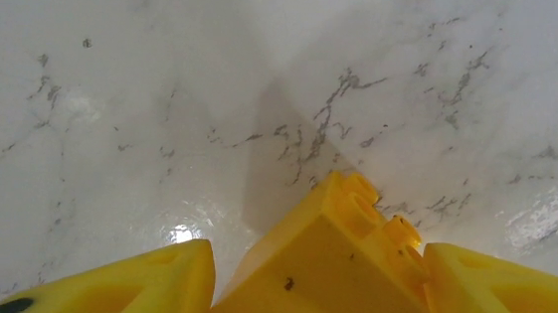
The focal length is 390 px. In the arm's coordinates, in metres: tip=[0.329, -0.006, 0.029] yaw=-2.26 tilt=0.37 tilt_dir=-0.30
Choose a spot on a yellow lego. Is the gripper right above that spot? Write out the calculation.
Yellow lego: at (327, 283)
Where the gripper would land: (318, 262)
Error right in the image ≈ 0.004 m
Error up in the image ≈ 0.002 m
Image right, in the arm's axes = (cos(yaw), sin(yaw)) = (cos(-2.26), sin(-2.26)) = (-0.636, -0.772)
Image up, in the arm's axes = (-sin(yaw), cos(yaw)) = (0.772, -0.636)
Move = error right × image right + error up × image up = 0.004 × (-0.636, -0.772) + 0.002 × (0.772, -0.636) = (-0.001, -0.004) m
New position = tip + move = (0.329, -0.006) + (-0.001, -0.004) = (0.328, -0.010) m
Length of the move = √((-0.001)² + (-0.004)²) = 0.004 m
Lined up (within 0.02 m)? 0.004 < 0.02, so yes
